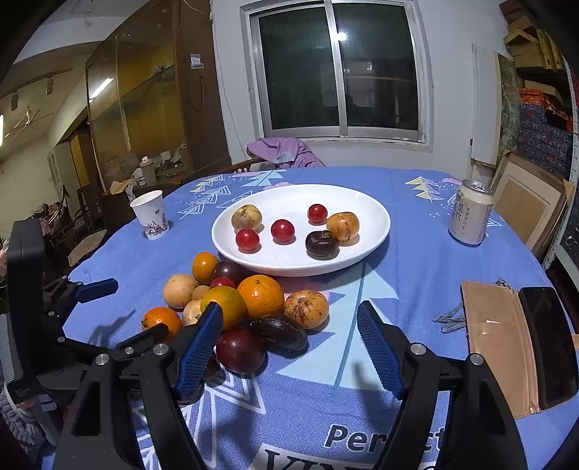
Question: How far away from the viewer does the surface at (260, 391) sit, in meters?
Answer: 0.152 meters.

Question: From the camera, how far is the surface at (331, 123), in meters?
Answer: 1.344 meters.

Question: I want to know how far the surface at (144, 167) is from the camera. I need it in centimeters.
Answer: 112.3 centimeters.

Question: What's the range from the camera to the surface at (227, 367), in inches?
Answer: 6.1 inches.

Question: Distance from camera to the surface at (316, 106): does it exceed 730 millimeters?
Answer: Yes.

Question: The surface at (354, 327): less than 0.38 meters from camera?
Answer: Yes.

